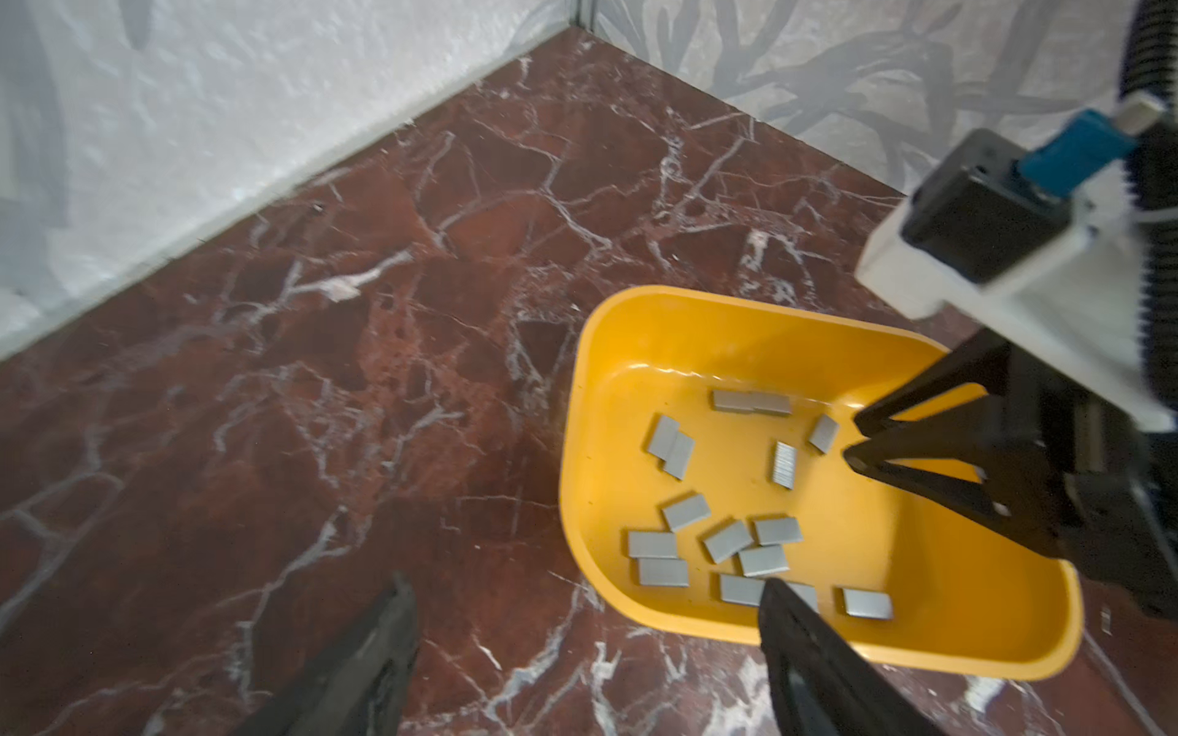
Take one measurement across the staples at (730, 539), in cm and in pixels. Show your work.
True size ≈ 2.7 cm
Endpoints: (709, 553), (748, 529)
Apparent size = sqrt((748 - 709)^2 + (553 - 529)^2) = 46 px
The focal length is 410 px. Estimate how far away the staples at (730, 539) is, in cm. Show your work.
Distance = focal length * true size / apparent size = 410 * 2.7 / 46 = 24.1 cm
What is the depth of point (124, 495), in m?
0.216
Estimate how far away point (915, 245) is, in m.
0.135
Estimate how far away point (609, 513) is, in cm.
24.0
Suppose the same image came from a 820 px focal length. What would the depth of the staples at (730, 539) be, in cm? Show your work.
Distance = focal length * true size / apparent size = 820 * 2.7 / 46 = 48.1 cm
